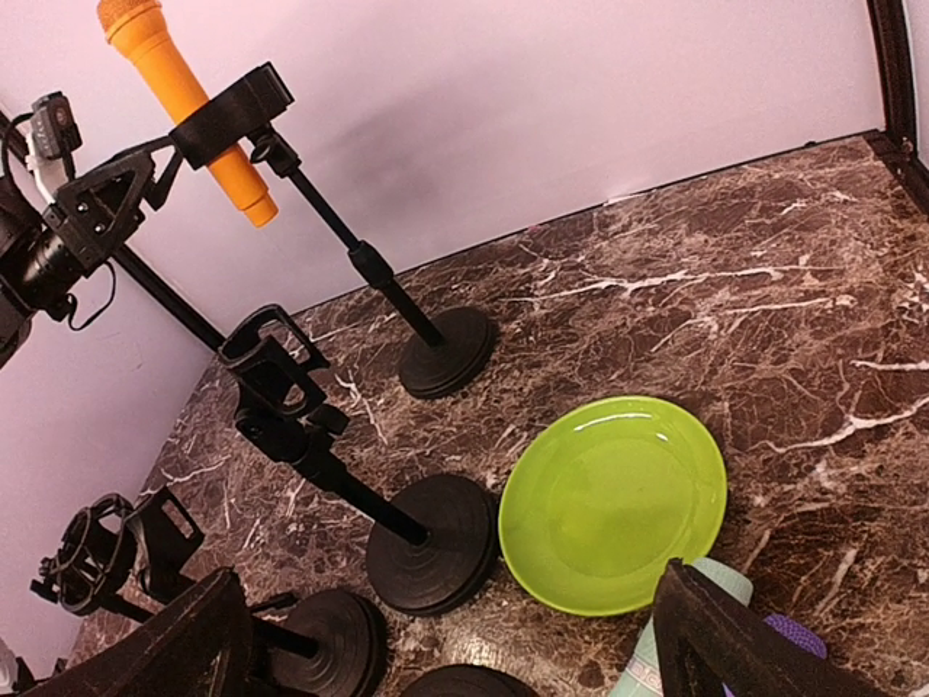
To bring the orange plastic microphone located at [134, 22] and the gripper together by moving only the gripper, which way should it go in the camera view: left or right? left
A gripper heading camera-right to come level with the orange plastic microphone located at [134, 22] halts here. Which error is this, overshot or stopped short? overshot
